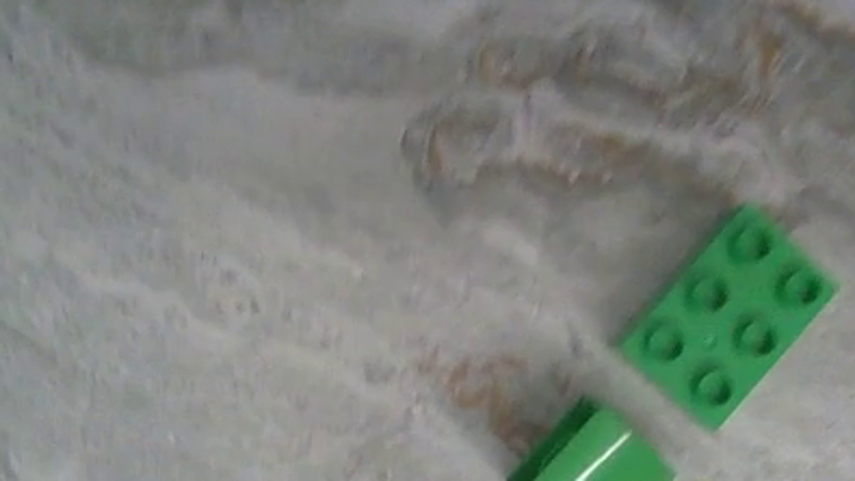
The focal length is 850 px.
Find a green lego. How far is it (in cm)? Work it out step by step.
Pixel: (752, 291)
Endpoints: (664, 389), (793, 243)
Apparent size = sqrt((793 - 664)^2 + (389 - 243)^2) = 195 px
Physical size ≈ 4.8 cm
Distance = focal length * physical size / apparent size = 850 * 4.8 / 195 = 20.9 cm
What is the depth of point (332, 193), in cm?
21.8
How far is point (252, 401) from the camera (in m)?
0.218
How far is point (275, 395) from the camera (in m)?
0.219
